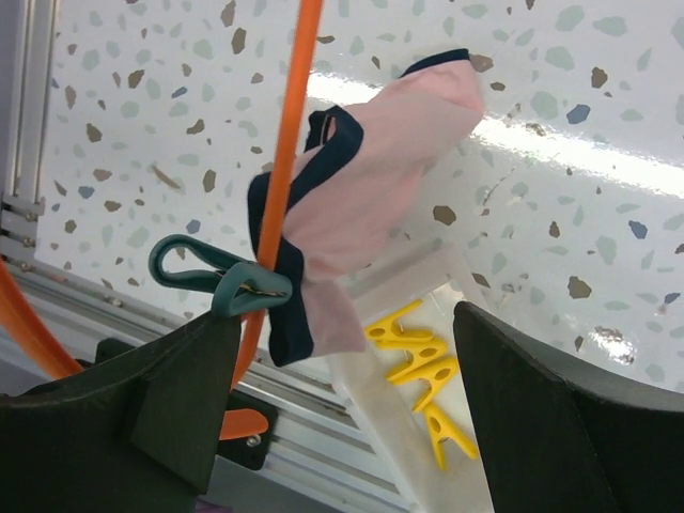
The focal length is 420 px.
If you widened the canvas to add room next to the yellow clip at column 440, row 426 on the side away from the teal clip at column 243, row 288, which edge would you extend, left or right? right
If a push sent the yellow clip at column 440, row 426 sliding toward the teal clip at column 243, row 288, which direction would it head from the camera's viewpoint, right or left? left
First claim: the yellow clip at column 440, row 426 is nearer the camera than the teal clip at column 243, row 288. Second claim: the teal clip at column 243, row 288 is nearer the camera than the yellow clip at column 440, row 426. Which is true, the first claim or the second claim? the second claim
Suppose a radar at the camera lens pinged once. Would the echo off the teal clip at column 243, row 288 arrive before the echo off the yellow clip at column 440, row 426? yes
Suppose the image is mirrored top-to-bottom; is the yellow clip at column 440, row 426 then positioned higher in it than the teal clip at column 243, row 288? yes
